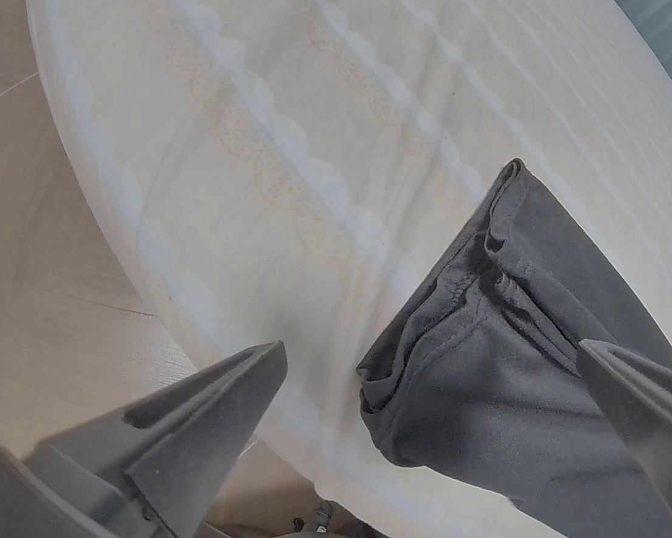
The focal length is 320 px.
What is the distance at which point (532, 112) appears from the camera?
204 mm

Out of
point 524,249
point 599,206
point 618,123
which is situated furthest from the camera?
point 618,123

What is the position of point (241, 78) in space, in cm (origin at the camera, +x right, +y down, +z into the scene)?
(-5.1, -8.9, 14.1)

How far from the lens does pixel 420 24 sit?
18.5cm

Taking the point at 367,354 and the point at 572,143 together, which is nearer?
the point at 367,354

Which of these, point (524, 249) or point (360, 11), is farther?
point (360, 11)

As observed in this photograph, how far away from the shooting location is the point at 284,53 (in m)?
0.150

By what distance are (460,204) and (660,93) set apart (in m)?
0.803

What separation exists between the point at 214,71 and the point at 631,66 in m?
0.742

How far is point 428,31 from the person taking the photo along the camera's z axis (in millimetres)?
186

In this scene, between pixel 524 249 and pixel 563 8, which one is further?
pixel 563 8

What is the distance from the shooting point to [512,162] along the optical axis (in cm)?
17.6

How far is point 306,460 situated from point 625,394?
0.118 meters

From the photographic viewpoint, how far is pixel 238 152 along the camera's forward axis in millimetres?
137

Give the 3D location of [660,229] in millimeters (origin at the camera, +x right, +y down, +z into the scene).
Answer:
(370, -26, 241)

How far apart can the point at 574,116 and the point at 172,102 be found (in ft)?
1.091

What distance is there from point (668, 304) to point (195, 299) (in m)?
0.401

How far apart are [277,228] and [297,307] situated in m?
0.034

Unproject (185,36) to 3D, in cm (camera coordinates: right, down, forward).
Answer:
(-8.6, -11.1, 13.5)

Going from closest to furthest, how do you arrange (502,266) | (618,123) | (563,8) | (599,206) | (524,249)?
(502,266) < (524,249) < (599,206) < (618,123) < (563,8)

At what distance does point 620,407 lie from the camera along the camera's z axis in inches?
2.35

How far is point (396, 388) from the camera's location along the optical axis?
11.2 centimetres

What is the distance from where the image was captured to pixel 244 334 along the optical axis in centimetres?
13.1
